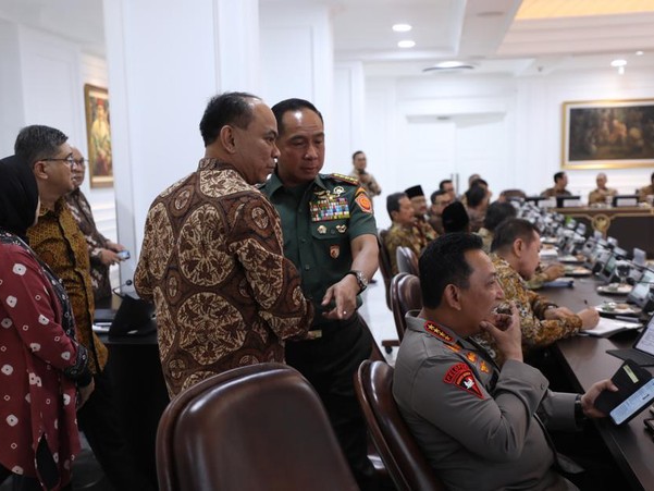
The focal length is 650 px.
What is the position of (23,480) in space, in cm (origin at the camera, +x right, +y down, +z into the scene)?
(-88, 68, 187)

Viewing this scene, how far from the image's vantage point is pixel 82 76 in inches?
246

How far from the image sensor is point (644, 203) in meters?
9.53

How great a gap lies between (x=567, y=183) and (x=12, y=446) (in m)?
10.7

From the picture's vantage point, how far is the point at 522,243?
2674 mm

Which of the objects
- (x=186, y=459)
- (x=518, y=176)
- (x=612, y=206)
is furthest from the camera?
(x=518, y=176)

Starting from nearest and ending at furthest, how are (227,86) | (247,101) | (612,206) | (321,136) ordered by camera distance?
(247,101) < (321,136) < (227,86) < (612,206)

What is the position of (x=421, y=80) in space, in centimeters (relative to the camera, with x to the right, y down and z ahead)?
(175, -306, 1205)

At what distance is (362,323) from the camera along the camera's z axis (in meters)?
2.17

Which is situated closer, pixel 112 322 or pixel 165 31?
pixel 112 322

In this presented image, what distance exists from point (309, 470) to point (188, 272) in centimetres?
57

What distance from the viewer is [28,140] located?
6.71ft

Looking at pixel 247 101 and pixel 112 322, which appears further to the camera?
pixel 112 322

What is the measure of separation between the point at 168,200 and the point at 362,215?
674 mm

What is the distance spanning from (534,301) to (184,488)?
209 centimetres

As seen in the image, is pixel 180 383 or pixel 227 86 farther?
pixel 227 86

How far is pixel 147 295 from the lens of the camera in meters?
1.78

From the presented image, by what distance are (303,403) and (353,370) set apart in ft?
2.85

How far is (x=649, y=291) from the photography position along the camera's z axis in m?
2.98

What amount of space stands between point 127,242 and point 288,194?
1.28 meters

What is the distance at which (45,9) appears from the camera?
4.86 metres

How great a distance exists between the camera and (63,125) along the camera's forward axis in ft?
18.8

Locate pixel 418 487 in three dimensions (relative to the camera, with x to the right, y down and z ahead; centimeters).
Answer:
(19, 50, 136)
